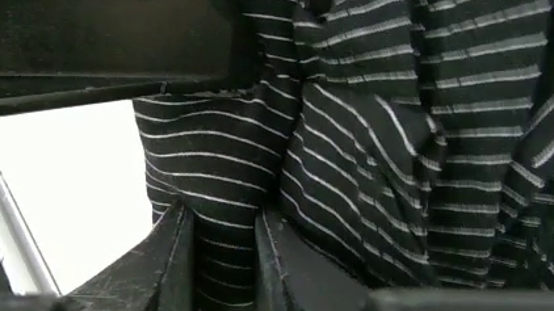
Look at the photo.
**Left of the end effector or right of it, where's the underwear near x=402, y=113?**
Right.

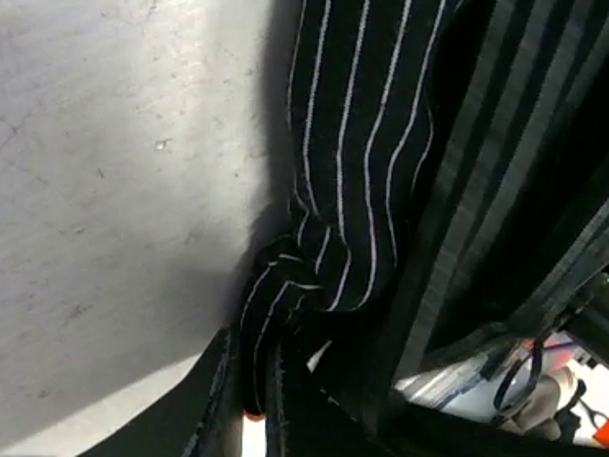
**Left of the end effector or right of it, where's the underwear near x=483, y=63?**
Right.

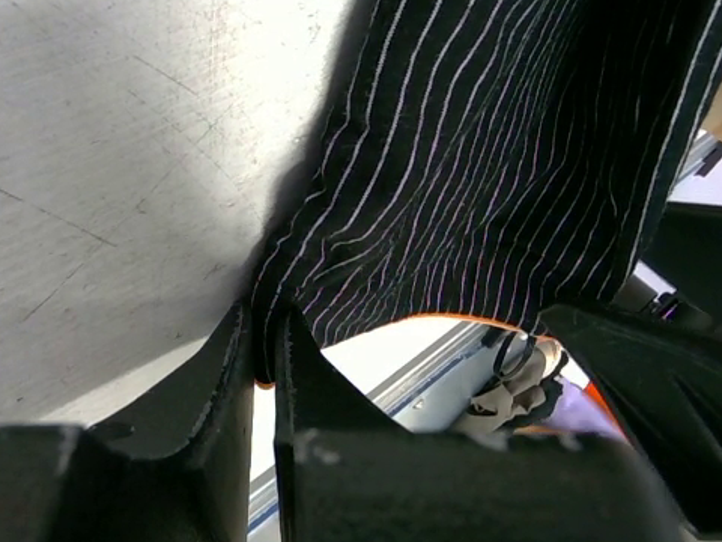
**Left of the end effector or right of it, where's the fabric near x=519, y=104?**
Right.

